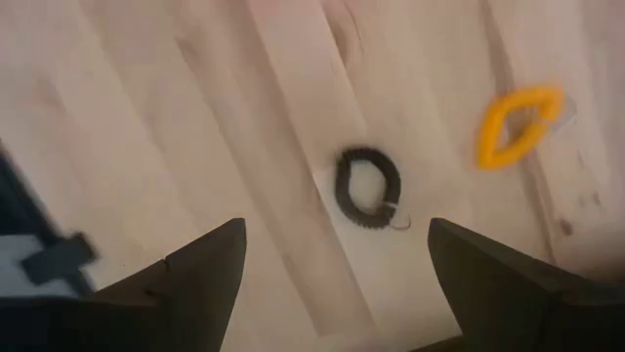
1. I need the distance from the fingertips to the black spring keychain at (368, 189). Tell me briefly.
4.7 inches.
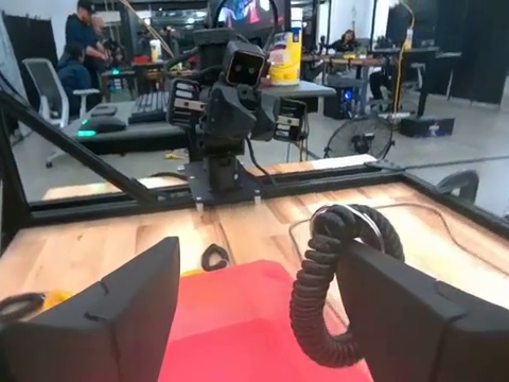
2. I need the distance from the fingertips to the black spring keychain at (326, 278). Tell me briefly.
0.8 inches.
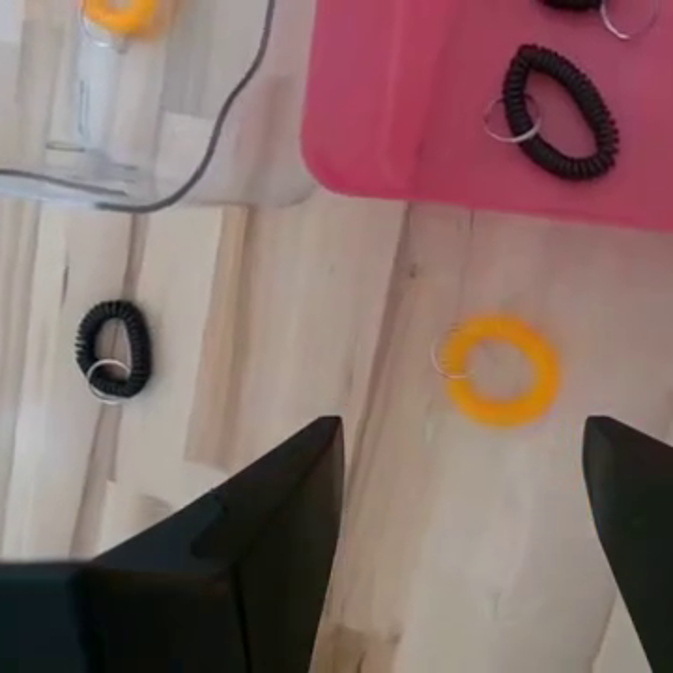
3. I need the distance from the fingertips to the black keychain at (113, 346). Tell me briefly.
11.2 inches.
